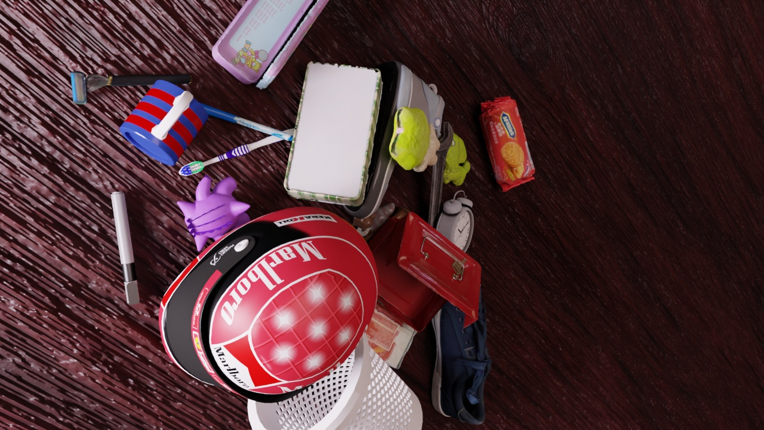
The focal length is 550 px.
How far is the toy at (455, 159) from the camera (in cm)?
98.3
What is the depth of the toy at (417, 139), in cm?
82.6
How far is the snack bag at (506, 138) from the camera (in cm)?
103.7
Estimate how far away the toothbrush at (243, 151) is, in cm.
76.9
